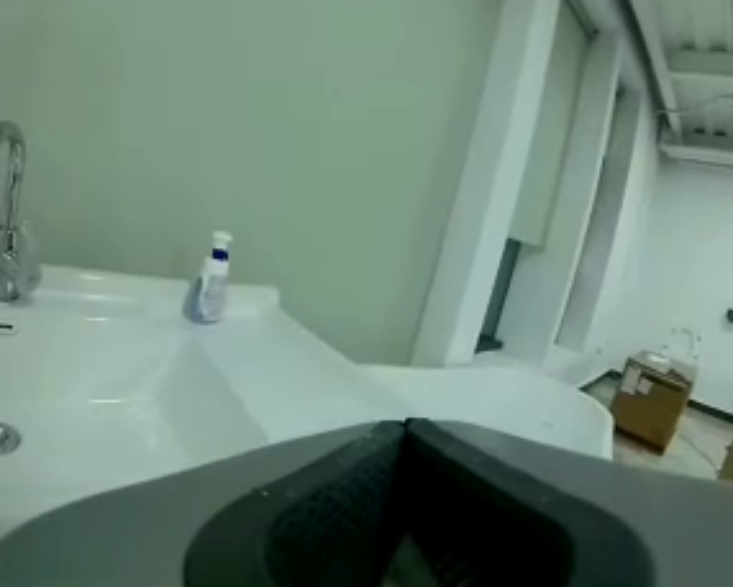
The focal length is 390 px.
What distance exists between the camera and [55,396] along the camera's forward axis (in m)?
0.479

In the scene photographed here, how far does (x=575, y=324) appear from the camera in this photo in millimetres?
2636

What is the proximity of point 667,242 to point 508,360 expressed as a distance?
2.482m

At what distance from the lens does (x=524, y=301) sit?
7.086 ft

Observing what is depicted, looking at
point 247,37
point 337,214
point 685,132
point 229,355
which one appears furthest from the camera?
point 685,132

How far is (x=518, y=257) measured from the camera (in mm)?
2172

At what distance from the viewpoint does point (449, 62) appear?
1173 millimetres

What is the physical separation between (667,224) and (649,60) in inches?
66.23

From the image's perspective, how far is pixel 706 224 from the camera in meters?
2.892

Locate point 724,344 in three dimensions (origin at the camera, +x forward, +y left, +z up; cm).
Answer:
(281.0, -333.3, -58.7)

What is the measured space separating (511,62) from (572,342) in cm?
211.8

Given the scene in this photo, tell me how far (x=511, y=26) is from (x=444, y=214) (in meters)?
0.816

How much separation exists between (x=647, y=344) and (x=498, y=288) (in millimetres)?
2339

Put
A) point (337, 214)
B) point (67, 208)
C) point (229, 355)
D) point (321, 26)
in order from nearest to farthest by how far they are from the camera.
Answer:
point (229, 355)
point (67, 208)
point (321, 26)
point (337, 214)

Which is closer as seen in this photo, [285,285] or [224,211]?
[224,211]

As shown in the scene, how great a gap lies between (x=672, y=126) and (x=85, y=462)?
4.417 meters

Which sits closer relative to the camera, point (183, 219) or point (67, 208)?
point (67, 208)

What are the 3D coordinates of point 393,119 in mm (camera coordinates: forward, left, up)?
(1094, -77, 528)

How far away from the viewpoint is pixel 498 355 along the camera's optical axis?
2160 mm

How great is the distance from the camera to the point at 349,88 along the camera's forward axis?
0.966 meters

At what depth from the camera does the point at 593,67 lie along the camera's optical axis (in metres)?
1.860

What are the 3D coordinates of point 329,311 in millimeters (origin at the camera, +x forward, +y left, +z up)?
(1172, 113, -55)

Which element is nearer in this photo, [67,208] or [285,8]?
[67,208]
